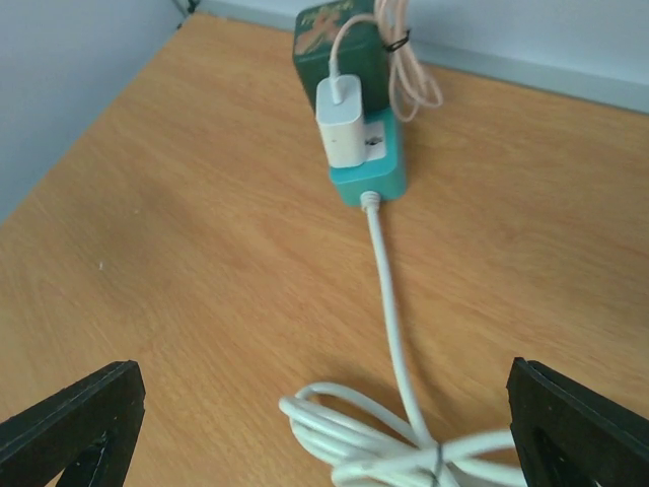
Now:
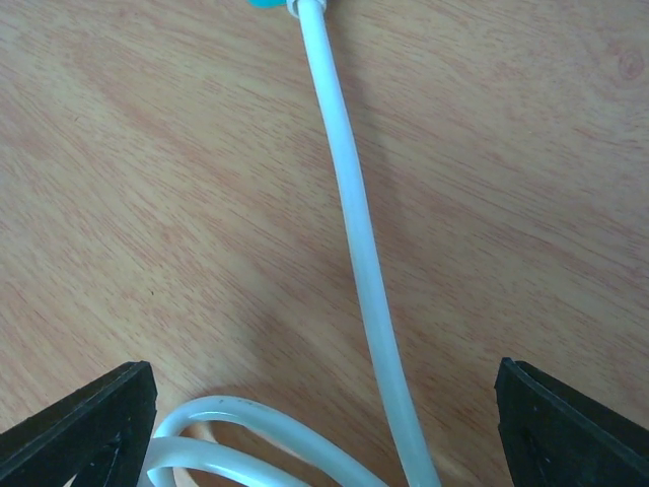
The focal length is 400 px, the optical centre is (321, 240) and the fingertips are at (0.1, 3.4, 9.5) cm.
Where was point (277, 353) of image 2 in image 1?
[352, 362]
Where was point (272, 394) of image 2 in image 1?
[350, 381]
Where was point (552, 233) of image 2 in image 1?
[477, 306]
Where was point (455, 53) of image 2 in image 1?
[435, 228]
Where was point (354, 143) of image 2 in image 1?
[388, 266]
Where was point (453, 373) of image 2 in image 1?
[433, 369]
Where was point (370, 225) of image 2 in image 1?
[395, 302]
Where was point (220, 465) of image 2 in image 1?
[323, 414]
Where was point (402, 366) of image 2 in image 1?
[407, 366]
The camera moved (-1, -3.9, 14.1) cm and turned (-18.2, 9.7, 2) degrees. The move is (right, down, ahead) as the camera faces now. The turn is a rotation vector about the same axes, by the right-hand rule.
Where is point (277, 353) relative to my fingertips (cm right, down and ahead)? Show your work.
In image 1: (352, 362)
Lens distortion: small
With the camera's turn undone = (352, 362) rotated by (18.2, -9.7, -2) degrees = (286, 231)
Parallax in y = 231 - 353 = -122 px
Pixels from centre = 231 - 240 = -9 px
Depth = (focal length × move down - pixels from centre × move ahead) / parallax = (400 × (-3.9) - (-9) × 14.1) / (-122) = (-1560 - (-126.9)) / (-122) = -1433.1 / (-122) = 11.7 cm
Right of the camera = (x - centre x) × depth / focal length = (277 - 321) × 11.7 / 400 = -1.3 cm
Down from the camera = (y - centre y) × depth / focal length = (353 - 240) × 11.7 / 400 = 3.3 cm
Offset = (right, down, depth) - fingertips = (-1.3, 3.3, 11.7) - (0.1, 3.4, 9.5) = (-1.4, -0.1, 2.2) cm
Between the fingers? no
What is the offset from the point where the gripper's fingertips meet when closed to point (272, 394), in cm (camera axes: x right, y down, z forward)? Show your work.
In image 1: (350, 381)
Lens distortion: small
With the camera's turn undone = (350, 381) rotated by (18.2, -9.7, -2) degrees = (284, 248)
Parallax in y = 248 - 394 = -146 px
Pixels from centre = 248 - 240 = 8 px
Depth = (focal length × move down - pixels from centre × move ahead) / parallax = (400 × (-3.9) - 8 × 14.1) / (-146) = (-1560 - 112.8) / (-146) = -1672.8 / (-146) = 11.5 cm
Right of the camera = (x - centre x) × depth / focal length = (272 - 321) × 11.5 / 400 = -1.4 cm
Down from the camera = (y - centre y) × depth / focal length = (394 - 240) × 11.5 / 400 = 4.4 cm
Offset = (right, down, depth) - fingertips = (-1.4, 4.4, 11.5) - (0.1, 3.4, 9.5) = (-1.5, 1.0, 2.0) cm
Between the fingers? maybe
